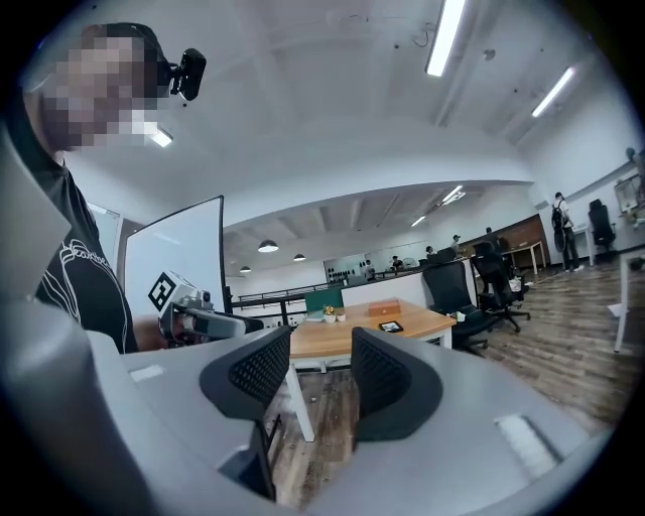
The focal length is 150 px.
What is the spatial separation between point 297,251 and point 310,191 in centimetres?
472.1

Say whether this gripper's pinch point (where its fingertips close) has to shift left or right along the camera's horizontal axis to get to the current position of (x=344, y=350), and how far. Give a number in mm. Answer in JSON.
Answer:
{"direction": "right", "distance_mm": 122}

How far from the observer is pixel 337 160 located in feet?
6.562

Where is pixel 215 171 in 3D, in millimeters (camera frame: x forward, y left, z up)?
(2254, 1932, 1524)

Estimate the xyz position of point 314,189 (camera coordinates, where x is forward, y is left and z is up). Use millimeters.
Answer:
(1977, 82, 886)

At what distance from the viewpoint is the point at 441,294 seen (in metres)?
1.387

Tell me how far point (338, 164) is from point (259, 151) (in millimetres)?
1372

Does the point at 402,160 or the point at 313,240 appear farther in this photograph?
the point at 313,240

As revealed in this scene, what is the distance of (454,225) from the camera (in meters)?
4.310

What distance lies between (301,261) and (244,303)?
4.607 m

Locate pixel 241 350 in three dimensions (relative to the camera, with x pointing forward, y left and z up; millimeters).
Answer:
(59, 37, -44)

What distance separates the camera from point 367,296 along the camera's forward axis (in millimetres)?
1644

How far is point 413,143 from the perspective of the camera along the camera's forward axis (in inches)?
75.02

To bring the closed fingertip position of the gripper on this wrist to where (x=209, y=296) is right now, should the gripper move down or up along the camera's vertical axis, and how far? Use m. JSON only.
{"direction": "down", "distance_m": 0.024}

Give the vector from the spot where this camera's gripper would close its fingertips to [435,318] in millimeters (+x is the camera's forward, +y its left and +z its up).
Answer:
(622, -678, -321)

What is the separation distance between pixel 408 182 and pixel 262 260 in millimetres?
6233

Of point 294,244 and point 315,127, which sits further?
point 294,244

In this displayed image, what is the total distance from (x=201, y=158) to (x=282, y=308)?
314.7 centimetres

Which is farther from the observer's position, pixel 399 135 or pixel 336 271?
pixel 336 271

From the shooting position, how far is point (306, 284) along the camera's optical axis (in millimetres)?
6433

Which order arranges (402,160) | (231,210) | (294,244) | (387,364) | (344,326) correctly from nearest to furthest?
(387,364) < (344,326) < (402,160) < (231,210) < (294,244)

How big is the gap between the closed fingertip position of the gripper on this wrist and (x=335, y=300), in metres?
1.674

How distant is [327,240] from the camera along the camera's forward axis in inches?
257.12

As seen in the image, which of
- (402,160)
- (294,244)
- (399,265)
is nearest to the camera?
(402,160)

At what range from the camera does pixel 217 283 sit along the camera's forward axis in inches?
28.66

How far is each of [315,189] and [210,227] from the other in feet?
4.954

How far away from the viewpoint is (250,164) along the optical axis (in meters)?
2.176
